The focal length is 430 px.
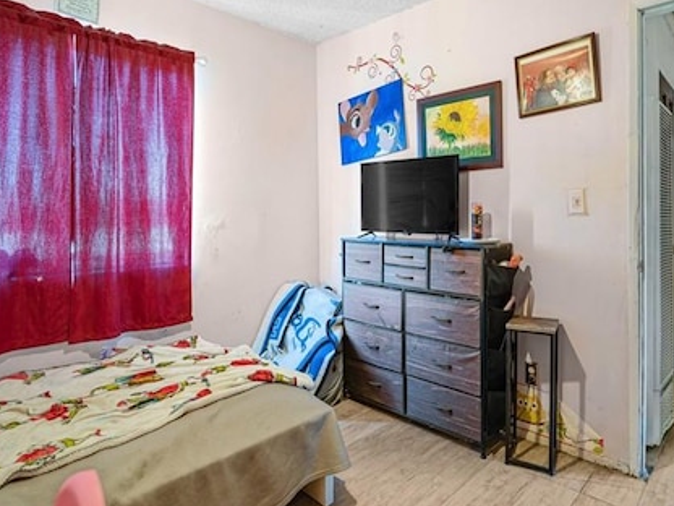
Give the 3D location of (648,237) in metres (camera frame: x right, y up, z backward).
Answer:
(1.51, 0.07, -1.89)

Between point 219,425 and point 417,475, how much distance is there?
97cm

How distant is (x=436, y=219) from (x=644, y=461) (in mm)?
1519

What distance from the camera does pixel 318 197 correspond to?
3529 mm

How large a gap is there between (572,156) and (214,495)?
2.08 meters

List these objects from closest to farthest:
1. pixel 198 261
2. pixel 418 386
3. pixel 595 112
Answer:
pixel 595 112 < pixel 418 386 < pixel 198 261

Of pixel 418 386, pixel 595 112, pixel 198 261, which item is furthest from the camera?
pixel 198 261

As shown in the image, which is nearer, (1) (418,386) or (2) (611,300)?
(2) (611,300)

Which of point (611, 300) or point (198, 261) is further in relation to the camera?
point (198, 261)

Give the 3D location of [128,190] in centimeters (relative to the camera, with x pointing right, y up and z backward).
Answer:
(-112, 35, -258)

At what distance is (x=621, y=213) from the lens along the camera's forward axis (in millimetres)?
1851

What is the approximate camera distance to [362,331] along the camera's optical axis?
2.77 metres

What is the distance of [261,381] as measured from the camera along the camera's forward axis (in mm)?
2036

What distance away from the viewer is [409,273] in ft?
8.03

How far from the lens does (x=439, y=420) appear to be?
235 centimetres

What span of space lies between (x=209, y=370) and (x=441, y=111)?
6.27 ft

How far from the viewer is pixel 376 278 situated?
2.64m

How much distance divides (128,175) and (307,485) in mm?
1854

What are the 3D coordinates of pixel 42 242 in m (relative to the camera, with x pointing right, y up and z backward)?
(-1.40, 0.06, -2.36)

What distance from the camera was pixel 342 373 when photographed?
115 inches

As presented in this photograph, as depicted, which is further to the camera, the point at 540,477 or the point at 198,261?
the point at 198,261

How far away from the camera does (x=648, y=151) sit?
186 cm

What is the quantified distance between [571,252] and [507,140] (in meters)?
0.70
